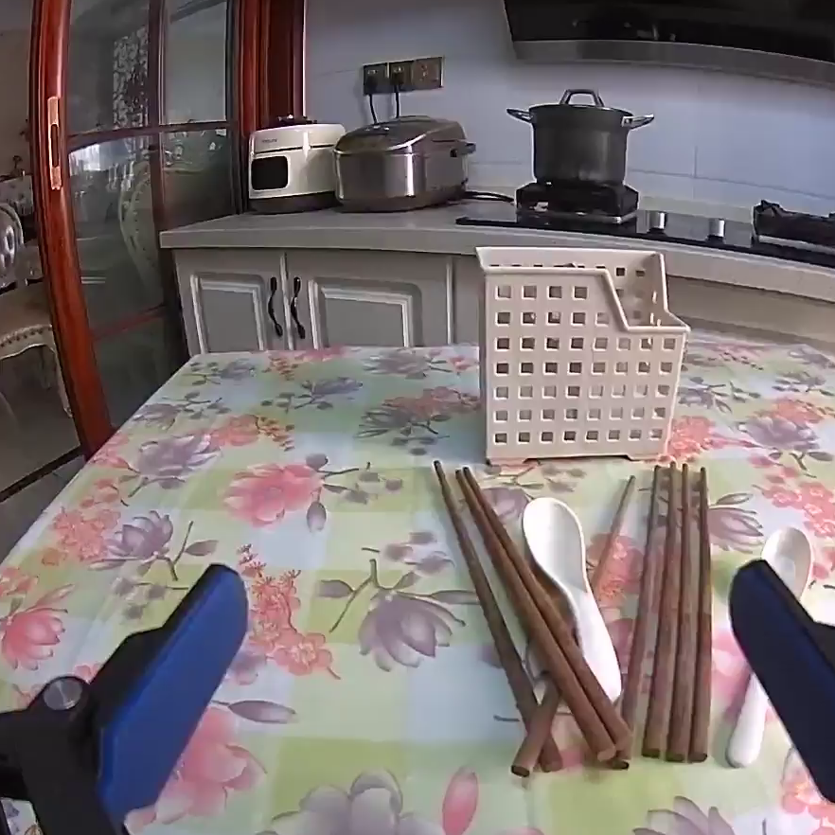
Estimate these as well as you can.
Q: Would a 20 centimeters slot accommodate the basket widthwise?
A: yes
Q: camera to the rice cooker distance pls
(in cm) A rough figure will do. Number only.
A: 128
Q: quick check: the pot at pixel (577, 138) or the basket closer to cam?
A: basket
